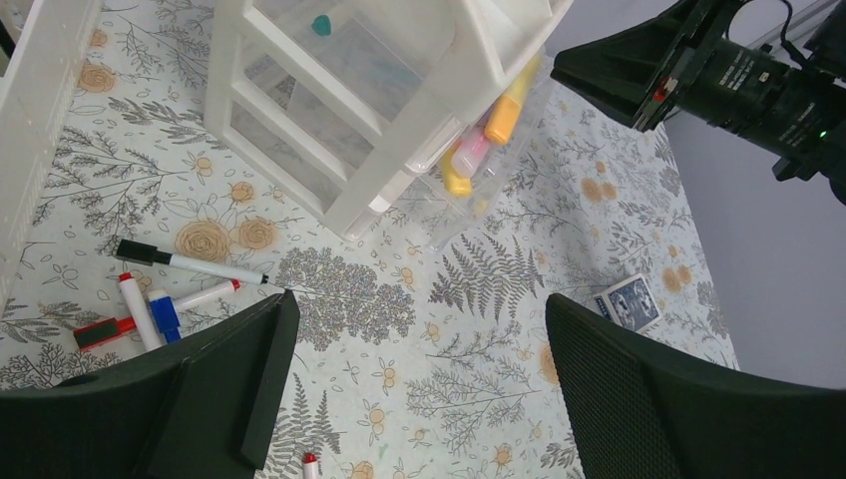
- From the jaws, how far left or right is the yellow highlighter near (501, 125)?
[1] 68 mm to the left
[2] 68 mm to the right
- [2]
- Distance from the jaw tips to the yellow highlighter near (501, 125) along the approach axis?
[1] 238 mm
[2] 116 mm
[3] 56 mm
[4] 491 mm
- [1]
